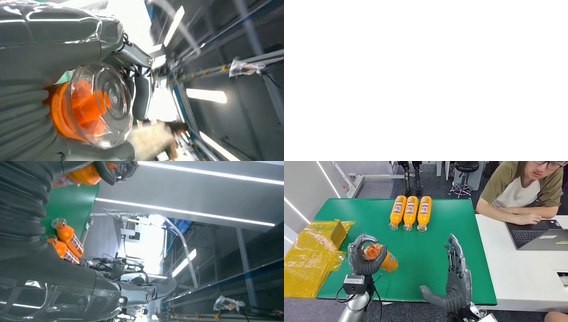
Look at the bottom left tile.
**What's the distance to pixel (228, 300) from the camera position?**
About 42.9 in from the camera.

